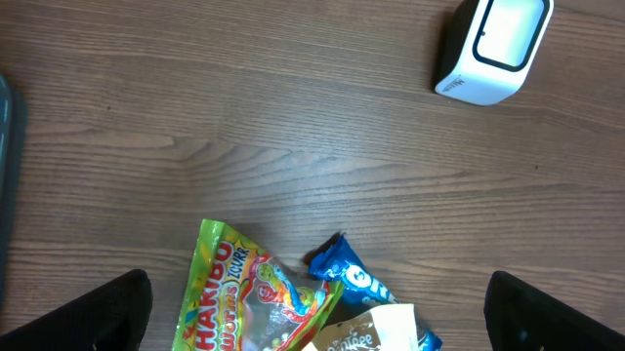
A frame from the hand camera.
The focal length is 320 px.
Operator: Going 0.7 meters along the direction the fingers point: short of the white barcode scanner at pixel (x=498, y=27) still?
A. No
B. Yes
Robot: A
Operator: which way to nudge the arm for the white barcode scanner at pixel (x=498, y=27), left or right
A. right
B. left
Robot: A
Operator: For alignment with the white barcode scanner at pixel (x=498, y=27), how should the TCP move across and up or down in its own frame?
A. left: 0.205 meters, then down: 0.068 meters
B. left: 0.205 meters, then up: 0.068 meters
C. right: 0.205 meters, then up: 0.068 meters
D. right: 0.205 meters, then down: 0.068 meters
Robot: C
